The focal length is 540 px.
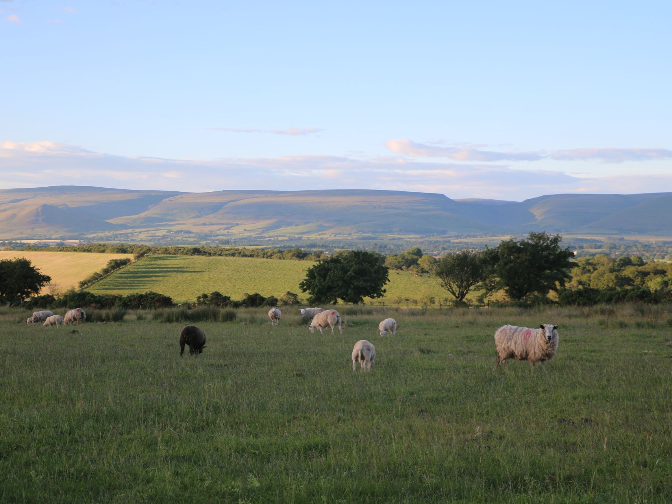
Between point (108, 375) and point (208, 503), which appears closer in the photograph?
point (208, 503)

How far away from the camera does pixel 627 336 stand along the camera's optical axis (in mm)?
22394

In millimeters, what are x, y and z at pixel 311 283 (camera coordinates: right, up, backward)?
(-2813, -3609, -60683)

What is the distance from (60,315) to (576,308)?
1191 inches

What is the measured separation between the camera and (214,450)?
7.70m

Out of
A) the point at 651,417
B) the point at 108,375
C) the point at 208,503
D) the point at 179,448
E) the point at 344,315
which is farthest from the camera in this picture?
the point at 344,315

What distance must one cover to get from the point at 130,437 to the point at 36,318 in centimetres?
2828

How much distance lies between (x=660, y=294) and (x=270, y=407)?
107 feet

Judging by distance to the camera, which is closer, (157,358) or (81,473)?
(81,473)

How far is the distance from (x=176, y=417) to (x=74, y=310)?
87.1ft

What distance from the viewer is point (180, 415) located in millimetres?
9546

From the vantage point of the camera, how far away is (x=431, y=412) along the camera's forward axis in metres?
10.0

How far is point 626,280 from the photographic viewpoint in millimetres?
76663

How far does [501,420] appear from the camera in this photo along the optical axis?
9.35 meters

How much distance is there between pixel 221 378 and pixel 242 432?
4861mm

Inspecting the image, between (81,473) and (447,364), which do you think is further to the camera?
(447,364)

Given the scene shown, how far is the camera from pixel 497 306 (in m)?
38.7

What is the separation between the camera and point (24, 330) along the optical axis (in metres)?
26.2

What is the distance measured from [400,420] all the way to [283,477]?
3.24 meters

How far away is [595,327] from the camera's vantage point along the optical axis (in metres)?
26.0

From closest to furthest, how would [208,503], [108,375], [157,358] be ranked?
1. [208,503]
2. [108,375]
3. [157,358]

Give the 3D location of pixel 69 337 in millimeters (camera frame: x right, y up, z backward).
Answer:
(-11477, -3673, -22898)

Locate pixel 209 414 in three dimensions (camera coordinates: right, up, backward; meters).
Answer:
(-2.26, -2.91, -9.56)
